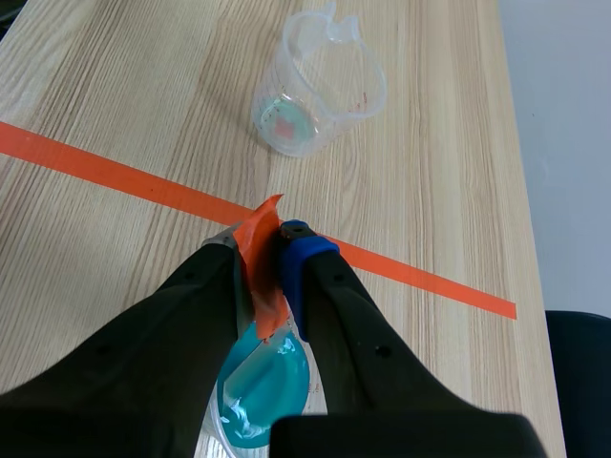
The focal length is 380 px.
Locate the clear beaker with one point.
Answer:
(311, 85)

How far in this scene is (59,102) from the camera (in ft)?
0.82

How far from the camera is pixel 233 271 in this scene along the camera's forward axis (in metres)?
0.10

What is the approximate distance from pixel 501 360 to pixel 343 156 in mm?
279

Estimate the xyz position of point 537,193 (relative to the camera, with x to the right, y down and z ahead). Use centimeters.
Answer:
(55.1, -8.1, 89.9)

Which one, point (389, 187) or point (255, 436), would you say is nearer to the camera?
point (255, 436)

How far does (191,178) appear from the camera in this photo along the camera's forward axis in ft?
0.93

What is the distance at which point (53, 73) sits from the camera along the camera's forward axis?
0.25 m

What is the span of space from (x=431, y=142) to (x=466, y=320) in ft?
0.70

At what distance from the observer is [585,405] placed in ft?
1.44

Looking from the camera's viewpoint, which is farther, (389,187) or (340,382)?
(389,187)

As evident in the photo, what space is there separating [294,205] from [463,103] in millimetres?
347

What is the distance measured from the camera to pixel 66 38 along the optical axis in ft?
0.87

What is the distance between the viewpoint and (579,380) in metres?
0.45

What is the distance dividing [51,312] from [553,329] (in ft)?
1.79

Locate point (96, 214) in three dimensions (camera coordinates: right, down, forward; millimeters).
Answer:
(-140, -8, 241)

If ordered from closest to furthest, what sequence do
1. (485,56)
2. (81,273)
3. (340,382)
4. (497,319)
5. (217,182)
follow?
(340,382), (81,273), (217,182), (497,319), (485,56)

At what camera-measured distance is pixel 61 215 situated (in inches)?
9.09
